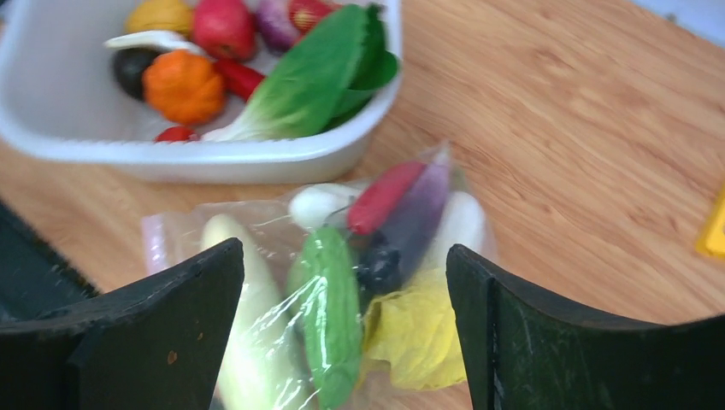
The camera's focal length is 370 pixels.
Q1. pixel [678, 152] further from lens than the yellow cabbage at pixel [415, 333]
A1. Yes.

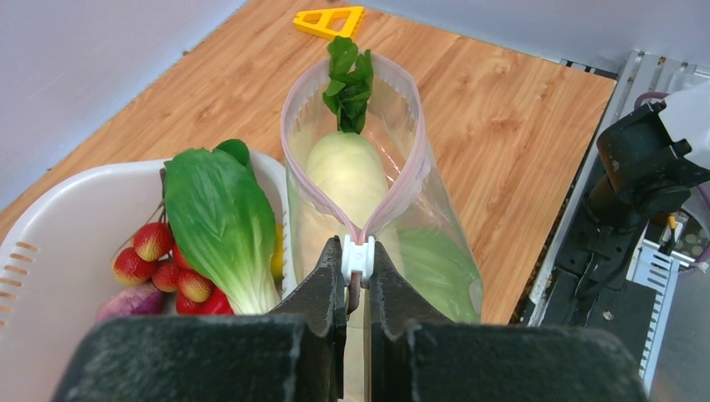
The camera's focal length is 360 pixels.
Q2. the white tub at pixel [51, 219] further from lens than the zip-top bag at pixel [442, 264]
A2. Yes.

